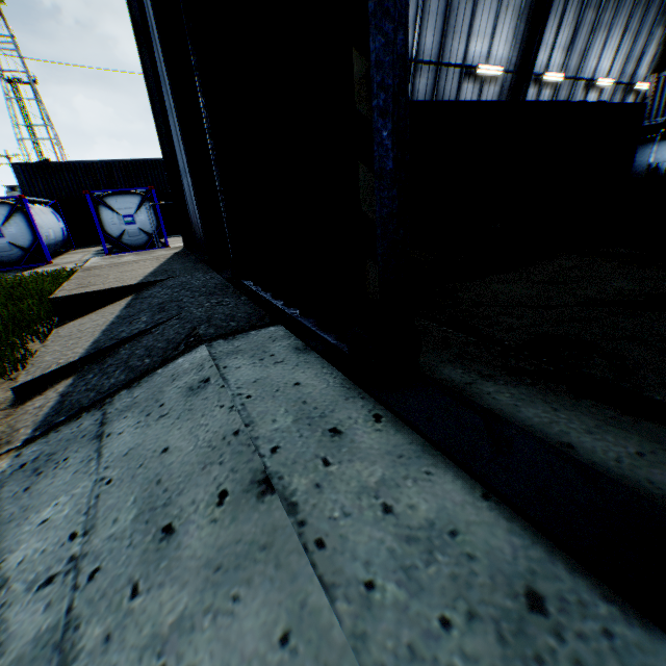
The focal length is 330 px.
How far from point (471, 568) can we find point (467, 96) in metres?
19.6

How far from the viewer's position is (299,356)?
311cm

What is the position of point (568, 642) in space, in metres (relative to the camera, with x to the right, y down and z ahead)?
(0.74, 0.98, 1.05)

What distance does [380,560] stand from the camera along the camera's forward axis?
1333mm

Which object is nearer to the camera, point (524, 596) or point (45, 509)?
point (524, 596)

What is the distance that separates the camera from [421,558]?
4.35 ft

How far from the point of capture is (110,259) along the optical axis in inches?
440

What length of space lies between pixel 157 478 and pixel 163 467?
0.24 ft

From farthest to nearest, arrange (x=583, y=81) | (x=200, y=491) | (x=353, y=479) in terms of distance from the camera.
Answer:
(x=583, y=81) > (x=200, y=491) > (x=353, y=479)

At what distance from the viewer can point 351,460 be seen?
184 centimetres

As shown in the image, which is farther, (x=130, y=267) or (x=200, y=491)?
(x=130, y=267)

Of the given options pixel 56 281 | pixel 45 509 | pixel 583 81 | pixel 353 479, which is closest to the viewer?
pixel 353 479

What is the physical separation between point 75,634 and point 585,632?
2005mm

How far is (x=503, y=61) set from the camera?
51.3 feet

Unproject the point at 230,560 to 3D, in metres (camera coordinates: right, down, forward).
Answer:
(-0.45, 1.01, 1.48)

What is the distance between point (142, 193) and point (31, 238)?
5.22 meters

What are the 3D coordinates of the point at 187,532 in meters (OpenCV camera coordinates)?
(-0.73, 1.01, 1.68)

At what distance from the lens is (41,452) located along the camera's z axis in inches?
115

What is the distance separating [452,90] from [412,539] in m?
18.8

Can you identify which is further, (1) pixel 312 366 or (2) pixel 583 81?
(2) pixel 583 81

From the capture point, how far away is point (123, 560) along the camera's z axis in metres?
1.68

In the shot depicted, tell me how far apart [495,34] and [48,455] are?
2095 centimetres

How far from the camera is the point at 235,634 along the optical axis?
1.23m
